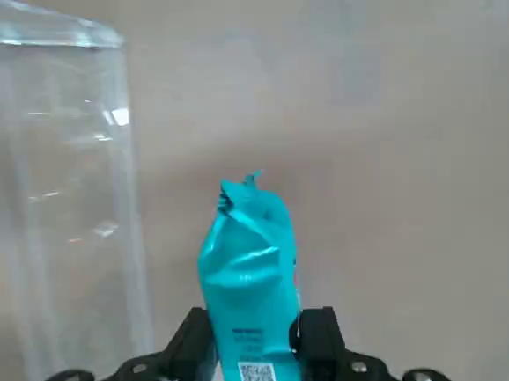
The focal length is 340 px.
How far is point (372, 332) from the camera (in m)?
0.321
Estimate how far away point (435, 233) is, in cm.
30.6
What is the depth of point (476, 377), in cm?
35.5
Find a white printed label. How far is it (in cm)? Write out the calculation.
Position in the image: (257, 374)
Opposite edges: (240, 377), (275, 377)
Apparent size = 275 − 240 = 35 px
Actual size ≈ 1.3 cm
Distance from the camera = focal length × actual size / apparent size = 340 × 1.3 / 35 = 12.6 cm
